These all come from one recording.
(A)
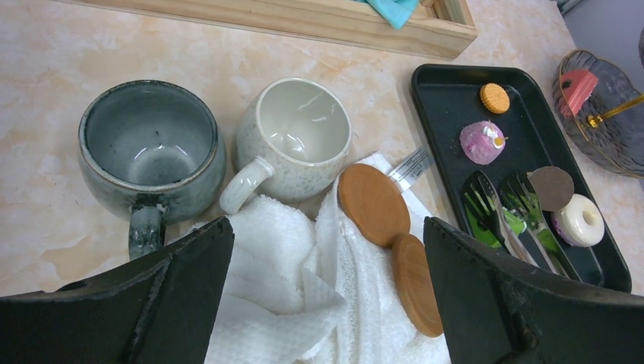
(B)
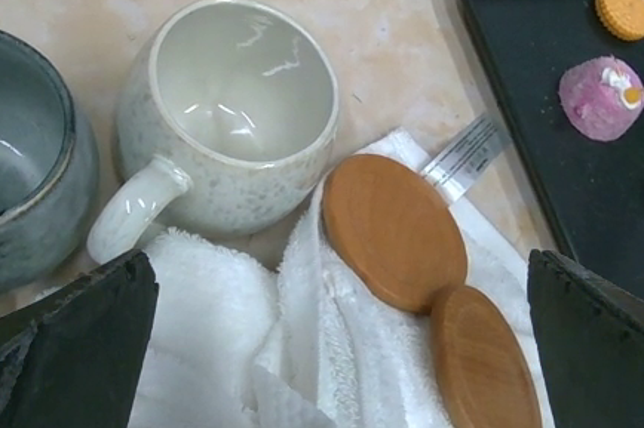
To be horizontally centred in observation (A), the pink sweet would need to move left.
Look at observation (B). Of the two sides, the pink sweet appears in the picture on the right.
